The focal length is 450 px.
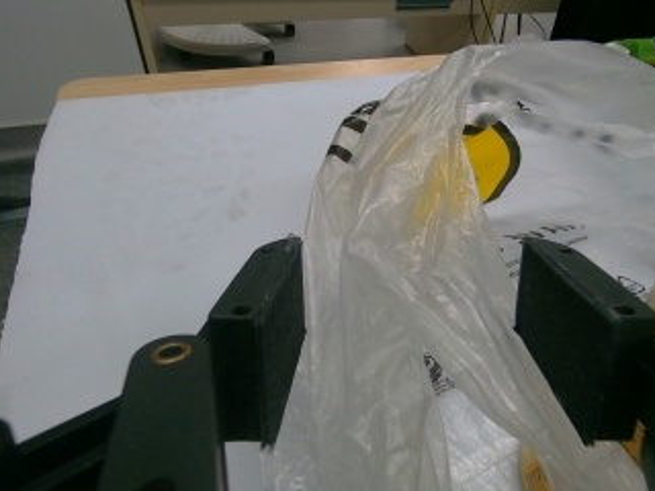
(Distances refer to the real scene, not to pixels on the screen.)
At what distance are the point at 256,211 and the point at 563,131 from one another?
195 mm

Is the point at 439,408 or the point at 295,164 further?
the point at 295,164

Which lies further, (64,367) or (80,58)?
(80,58)

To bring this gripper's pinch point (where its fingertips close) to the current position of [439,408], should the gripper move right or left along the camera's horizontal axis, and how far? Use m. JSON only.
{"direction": "right", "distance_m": 0.032}

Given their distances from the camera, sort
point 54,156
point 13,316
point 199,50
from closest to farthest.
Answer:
point 13,316 < point 54,156 < point 199,50

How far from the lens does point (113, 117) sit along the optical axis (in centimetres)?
37.7

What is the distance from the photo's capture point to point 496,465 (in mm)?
184

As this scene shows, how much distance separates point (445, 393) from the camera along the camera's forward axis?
0.207 meters

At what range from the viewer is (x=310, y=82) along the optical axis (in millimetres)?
437

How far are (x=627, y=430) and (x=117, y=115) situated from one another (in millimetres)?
404

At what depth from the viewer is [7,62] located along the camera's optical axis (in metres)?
1.217

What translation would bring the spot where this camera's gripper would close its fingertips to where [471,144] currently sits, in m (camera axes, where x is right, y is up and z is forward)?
(0.062, 0.065, 0.131)

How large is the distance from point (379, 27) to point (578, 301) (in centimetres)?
244.4

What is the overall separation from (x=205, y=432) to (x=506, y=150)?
0.796 ft

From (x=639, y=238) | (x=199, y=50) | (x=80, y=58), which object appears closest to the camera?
(x=639, y=238)

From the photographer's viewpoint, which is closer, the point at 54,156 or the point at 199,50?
the point at 54,156

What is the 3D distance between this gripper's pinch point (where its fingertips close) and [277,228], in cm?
18.4

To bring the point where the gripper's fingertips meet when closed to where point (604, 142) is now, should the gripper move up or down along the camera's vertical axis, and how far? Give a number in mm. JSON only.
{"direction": "up", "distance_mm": 68}

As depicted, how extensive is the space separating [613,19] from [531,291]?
158.8 cm

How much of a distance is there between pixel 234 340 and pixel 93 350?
0.183 metres

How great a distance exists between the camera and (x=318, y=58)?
1.932 metres

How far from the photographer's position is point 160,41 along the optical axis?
182.0 centimetres

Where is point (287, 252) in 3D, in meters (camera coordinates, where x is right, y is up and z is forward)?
(-0.008, -0.002, 0.097)

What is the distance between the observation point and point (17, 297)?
0.244 metres

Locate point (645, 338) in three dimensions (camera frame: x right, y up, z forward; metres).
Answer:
(0.050, -0.015, 0.065)

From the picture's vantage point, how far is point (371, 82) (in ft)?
1.459

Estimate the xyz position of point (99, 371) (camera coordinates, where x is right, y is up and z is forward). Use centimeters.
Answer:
(-10.5, -5.8, 21.4)
